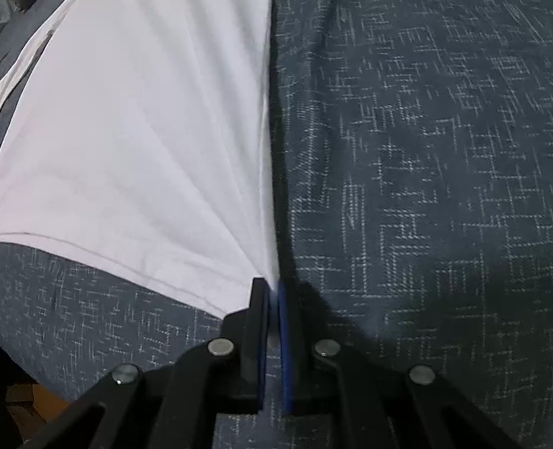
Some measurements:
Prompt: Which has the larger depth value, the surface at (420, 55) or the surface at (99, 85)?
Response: The surface at (99, 85)

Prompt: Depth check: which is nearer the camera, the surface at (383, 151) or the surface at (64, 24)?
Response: The surface at (383, 151)

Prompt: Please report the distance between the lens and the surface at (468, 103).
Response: 0.129 metres

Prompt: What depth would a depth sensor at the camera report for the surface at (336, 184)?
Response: 0.143 metres

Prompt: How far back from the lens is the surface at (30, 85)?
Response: 0.324 metres

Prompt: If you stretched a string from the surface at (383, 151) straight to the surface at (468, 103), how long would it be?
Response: 0.057 metres

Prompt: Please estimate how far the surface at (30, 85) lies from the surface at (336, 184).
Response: 0.493 metres

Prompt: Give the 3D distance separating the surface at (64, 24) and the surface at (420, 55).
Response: 0.552 metres

